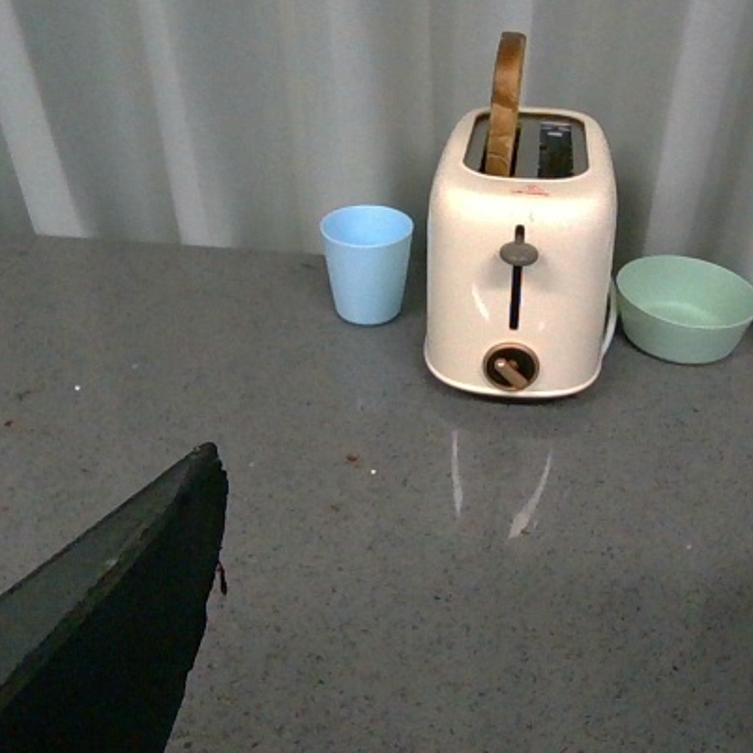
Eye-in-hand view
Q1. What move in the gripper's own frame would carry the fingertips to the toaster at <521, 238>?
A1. Right by 1.1 inches, down by 4.9 inches, forward by 13.9 inches

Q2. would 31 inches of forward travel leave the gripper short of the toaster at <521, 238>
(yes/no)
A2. No

